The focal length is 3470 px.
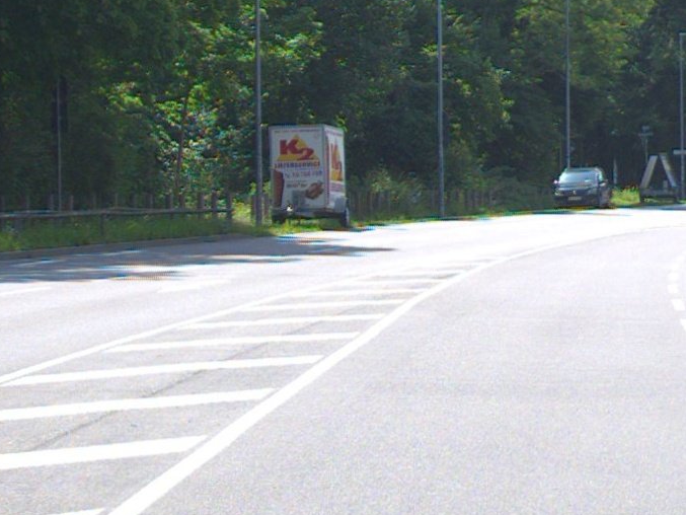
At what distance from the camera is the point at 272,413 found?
21148 millimetres

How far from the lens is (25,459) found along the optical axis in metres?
17.6

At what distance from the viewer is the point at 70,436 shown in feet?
63.0

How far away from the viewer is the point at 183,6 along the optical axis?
244 feet

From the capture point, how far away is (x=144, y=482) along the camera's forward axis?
16.5 m

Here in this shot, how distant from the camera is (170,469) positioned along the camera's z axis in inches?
677

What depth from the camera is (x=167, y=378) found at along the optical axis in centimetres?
2439

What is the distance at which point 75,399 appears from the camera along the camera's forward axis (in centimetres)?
2173
